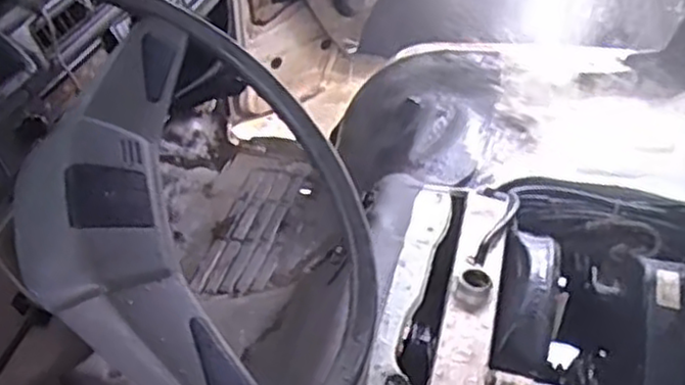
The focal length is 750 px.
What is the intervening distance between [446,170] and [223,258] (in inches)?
18.33

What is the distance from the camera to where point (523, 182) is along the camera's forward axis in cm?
128.7

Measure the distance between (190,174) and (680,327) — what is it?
40.41 inches

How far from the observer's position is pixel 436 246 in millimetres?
1049

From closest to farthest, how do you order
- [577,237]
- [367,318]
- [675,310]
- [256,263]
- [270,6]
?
[367,318] < [675,310] < [577,237] < [256,263] < [270,6]

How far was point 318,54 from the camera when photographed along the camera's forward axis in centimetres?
192.2

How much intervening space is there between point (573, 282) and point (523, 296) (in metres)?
0.238

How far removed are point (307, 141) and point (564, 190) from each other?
2.569 feet

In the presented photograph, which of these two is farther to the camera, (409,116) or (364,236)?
(409,116)

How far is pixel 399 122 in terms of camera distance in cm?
149.9

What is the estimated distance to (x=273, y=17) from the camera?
177.9 cm

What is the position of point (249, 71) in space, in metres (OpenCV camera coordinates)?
(-0.076, -0.098, 0.603)

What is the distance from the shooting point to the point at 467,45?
1.574 metres

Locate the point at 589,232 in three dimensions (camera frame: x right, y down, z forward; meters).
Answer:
(0.365, 0.060, 1.202)

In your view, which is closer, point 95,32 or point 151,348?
point 151,348

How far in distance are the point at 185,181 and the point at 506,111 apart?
675 millimetres

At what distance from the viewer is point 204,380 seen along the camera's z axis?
42.7 cm

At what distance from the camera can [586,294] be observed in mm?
1152

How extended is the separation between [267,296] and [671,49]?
33.72 inches

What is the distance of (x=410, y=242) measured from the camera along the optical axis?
104.5cm

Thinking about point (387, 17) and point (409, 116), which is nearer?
point (409, 116)

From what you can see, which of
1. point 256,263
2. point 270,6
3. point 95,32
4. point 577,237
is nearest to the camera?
point 95,32

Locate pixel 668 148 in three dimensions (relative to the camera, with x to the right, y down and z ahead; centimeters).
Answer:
(52.1, -7.2, 132.1)
